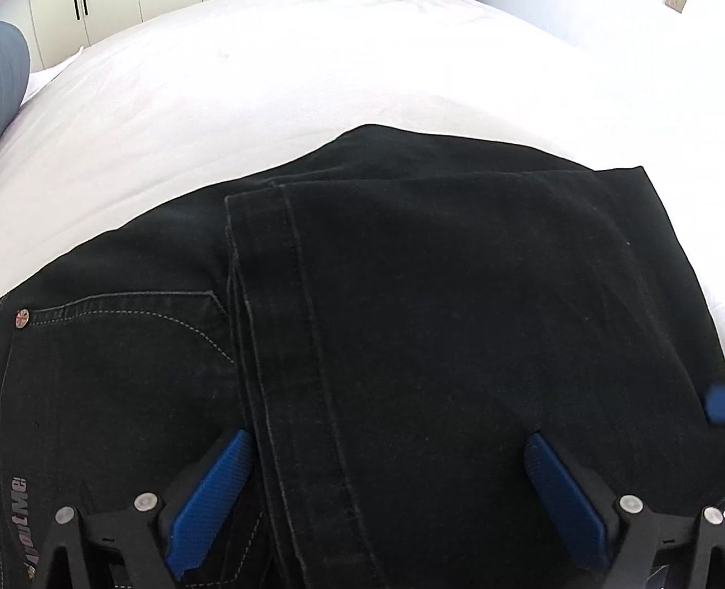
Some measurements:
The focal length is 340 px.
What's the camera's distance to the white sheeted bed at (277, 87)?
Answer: approximately 27.9 centimeters
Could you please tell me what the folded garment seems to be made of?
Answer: It seems to be made of denim or a similar sturdy cotton fabric.
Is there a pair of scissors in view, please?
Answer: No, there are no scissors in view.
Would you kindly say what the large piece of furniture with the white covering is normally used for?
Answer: It looks like a bed, which is normally used for sleeping or resting.
